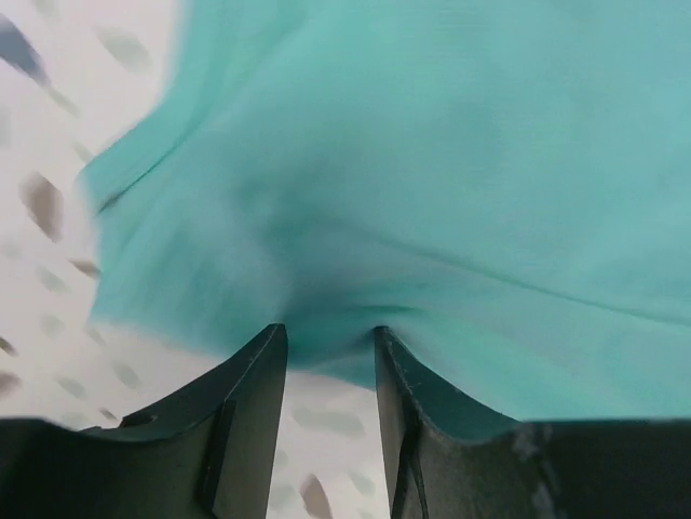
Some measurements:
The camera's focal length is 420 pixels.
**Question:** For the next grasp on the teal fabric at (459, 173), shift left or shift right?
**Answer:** right

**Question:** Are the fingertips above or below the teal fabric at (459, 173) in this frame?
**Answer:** below

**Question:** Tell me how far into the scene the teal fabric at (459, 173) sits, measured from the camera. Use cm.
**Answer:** roughly 14.5 centimetres

